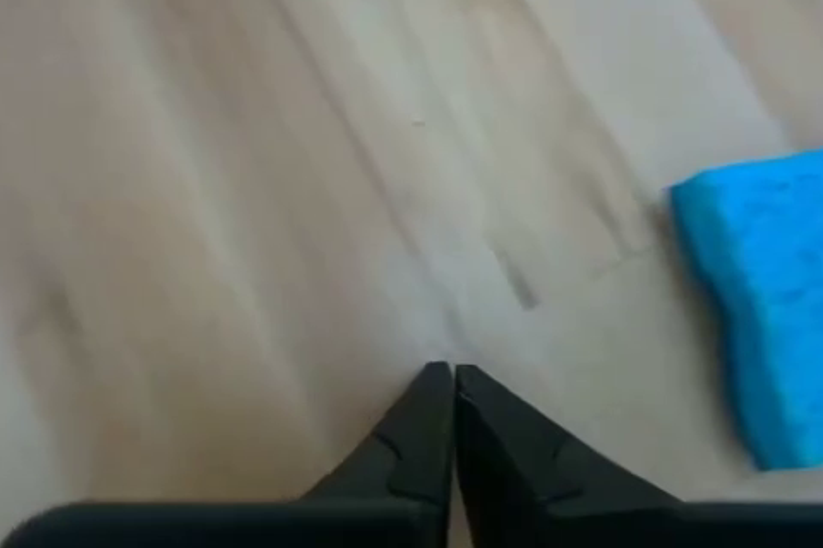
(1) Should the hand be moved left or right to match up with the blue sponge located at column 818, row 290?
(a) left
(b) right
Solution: (b)
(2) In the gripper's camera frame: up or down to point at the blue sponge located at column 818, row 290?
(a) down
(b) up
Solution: (b)
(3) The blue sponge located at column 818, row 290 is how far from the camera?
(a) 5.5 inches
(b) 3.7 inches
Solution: (b)
